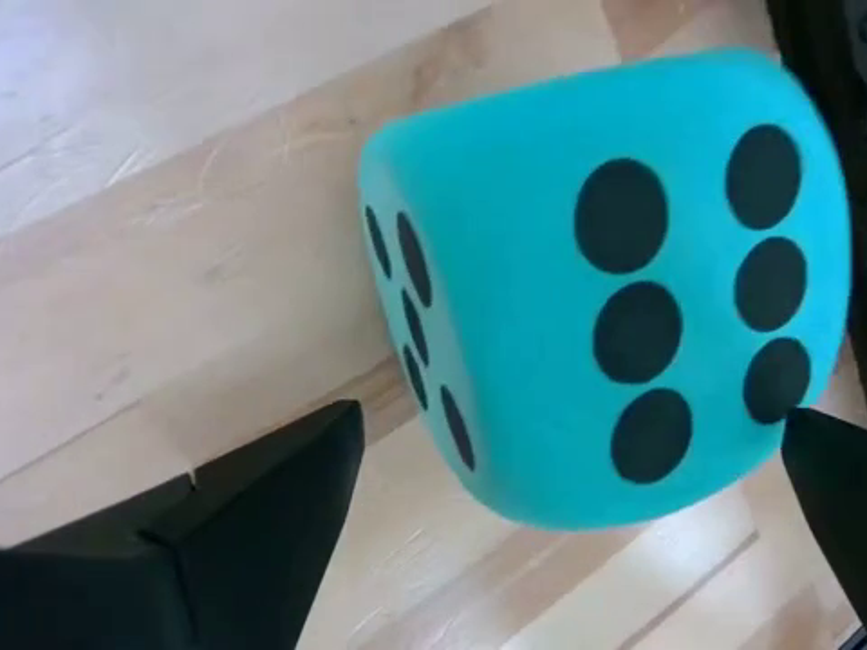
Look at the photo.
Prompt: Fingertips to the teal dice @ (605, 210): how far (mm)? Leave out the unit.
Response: 43

